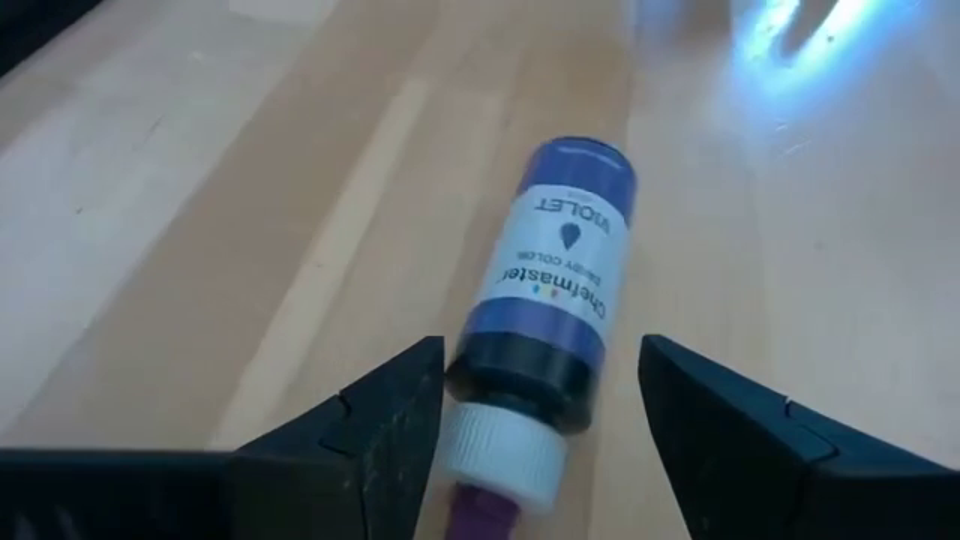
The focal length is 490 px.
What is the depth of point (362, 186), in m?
0.170
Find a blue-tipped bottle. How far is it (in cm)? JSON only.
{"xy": [528, 360], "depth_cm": 10.3}
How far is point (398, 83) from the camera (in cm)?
20.5
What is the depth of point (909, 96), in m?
0.227
